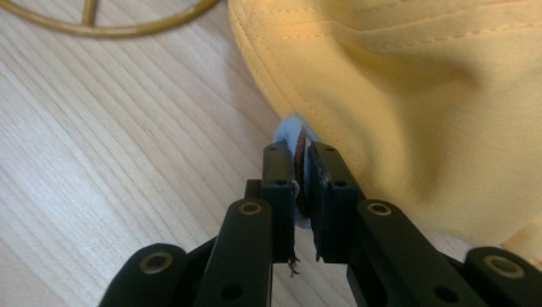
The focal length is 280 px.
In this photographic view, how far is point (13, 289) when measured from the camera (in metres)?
0.114

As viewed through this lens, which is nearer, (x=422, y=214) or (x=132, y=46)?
(x=422, y=214)

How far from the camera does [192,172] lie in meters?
0.138

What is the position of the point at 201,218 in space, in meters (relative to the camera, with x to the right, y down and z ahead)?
(-0.033, 0.031, 0.134)

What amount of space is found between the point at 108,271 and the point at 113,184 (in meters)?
0.038

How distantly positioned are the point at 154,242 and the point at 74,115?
0.073 metres

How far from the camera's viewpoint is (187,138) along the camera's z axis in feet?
0.464

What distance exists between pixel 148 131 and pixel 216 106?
36mm

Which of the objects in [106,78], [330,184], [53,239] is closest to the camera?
[330,184]

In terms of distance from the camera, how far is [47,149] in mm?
128

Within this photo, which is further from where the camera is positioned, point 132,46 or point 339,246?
point 132,46

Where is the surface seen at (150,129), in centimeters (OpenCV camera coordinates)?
(-6.0, -1.2, 13.9)

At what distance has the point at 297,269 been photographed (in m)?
0.136

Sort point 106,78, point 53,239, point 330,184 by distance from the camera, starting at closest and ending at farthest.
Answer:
1. point 330,184
2. point 53,239
3. point 106,78

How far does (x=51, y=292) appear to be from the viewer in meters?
0.116

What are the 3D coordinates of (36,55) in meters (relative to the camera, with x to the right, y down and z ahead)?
(-0.116, -0.048, 0.137)

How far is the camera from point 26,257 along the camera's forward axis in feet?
0.384

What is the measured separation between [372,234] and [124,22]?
16.1 centimetres

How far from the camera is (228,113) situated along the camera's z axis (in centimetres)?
14.8

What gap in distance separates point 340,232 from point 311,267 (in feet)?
0.224

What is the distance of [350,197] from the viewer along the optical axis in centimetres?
7.6

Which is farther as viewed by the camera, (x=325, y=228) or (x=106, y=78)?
(x=106, y=78)
